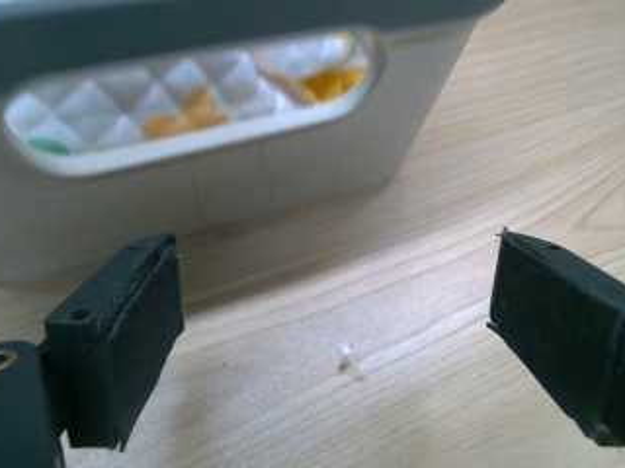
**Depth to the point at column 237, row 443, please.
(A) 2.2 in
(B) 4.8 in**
(B)

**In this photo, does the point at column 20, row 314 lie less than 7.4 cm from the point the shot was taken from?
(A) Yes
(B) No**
(B)

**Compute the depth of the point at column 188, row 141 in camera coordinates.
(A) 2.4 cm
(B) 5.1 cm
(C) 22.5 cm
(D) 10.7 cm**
(D)

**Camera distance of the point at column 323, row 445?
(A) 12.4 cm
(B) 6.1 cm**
(A)

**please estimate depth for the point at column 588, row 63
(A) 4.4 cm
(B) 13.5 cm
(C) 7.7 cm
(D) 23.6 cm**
(D)

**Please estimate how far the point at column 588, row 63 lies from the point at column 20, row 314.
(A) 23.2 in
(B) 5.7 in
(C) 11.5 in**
(C)

